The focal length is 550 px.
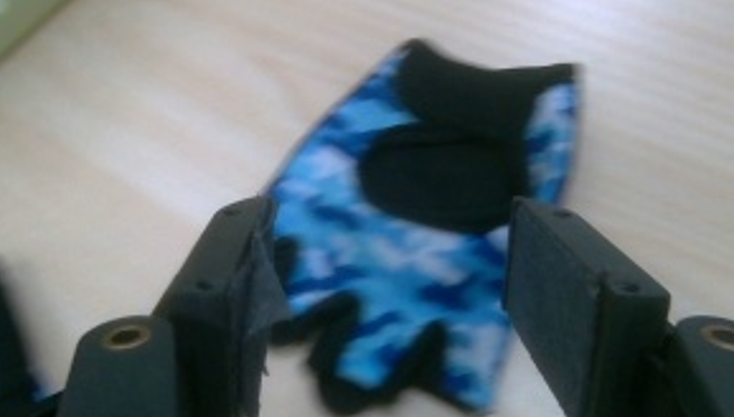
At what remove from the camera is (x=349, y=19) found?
0.729ft

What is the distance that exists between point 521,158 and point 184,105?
12.3cm

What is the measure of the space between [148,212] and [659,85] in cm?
18.4

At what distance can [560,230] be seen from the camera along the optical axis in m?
0.089

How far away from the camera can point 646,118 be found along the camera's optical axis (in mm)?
193

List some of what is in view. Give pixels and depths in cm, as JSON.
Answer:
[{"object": "blue camouflage fingerless glove", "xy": [430, 232], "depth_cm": 16.1}]

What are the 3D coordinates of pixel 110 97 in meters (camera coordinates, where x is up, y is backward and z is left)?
(0.043, -0.208, 0.100)

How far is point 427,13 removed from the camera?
222 millimetres

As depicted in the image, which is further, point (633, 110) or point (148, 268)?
point (633, 110)

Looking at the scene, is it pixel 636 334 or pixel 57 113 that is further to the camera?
pixel 57 113

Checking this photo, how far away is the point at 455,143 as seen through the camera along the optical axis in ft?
0.585

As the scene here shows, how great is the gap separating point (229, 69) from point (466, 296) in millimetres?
126

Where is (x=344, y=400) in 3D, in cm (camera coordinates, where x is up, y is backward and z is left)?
(-5.2, -15.1, 0.6)

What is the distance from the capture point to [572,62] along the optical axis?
206 mm

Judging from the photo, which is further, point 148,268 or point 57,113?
point 57,113

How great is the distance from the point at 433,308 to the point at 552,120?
0.071 metres

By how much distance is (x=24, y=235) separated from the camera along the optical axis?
0.181 m

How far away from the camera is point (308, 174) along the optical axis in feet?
0.573
